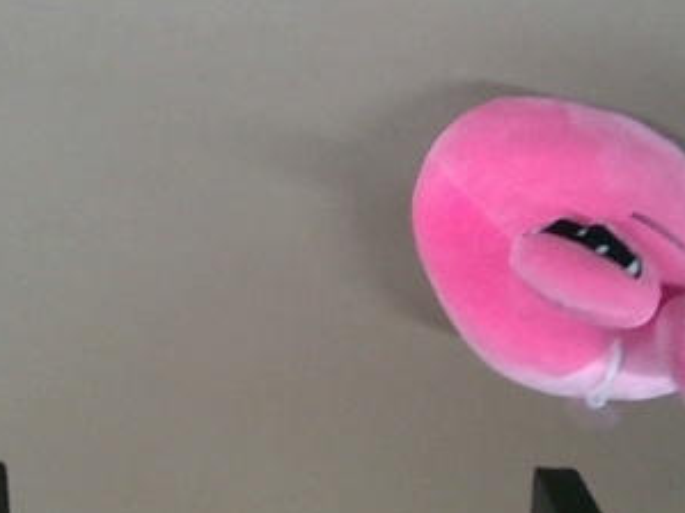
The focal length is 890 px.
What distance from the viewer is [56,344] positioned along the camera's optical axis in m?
0.62

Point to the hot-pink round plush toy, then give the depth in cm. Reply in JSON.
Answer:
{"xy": [580, 250], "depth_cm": 37.0}

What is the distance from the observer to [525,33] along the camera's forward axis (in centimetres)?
50.7

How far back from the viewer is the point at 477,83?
52.1cm

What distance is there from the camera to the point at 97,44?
546 mm

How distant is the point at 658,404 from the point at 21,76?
1.501 feet

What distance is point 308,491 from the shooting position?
2.080ft

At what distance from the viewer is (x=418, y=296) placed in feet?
1.88

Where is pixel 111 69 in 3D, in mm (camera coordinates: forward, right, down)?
(550, -146, -118)

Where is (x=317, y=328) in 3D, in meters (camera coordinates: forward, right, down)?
(0.591, -0.017, 0.047)

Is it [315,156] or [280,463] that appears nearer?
[315,156]

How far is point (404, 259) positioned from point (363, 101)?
0.341 ft

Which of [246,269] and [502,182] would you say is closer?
[502,182]

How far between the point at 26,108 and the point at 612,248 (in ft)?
1.26

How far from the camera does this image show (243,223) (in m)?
0.57

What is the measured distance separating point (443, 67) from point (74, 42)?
0.759 ft

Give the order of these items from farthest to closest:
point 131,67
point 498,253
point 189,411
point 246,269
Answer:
point 189,411 > point 246,269 > point 131,67 > point 498,253

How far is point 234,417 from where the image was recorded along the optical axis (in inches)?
24.53
